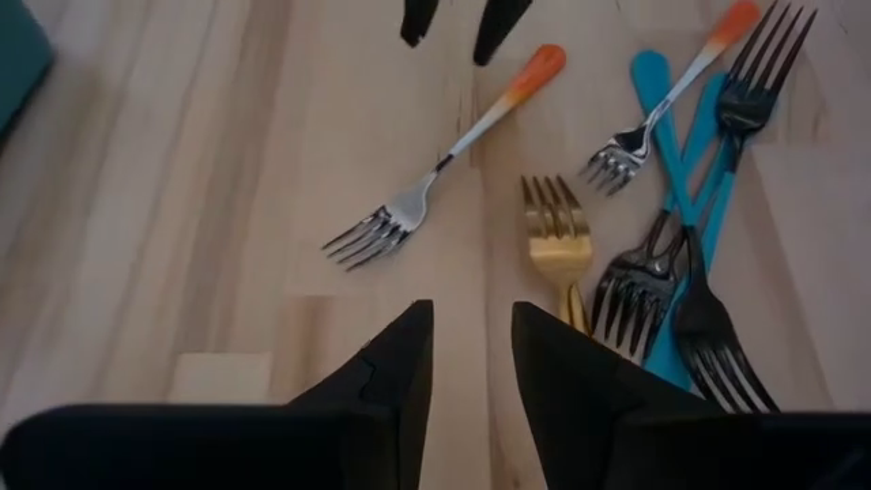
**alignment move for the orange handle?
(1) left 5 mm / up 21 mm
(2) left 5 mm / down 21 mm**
1

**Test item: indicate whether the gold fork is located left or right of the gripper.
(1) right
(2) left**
1

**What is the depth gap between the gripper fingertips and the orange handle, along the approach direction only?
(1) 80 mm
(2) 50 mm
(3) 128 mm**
3

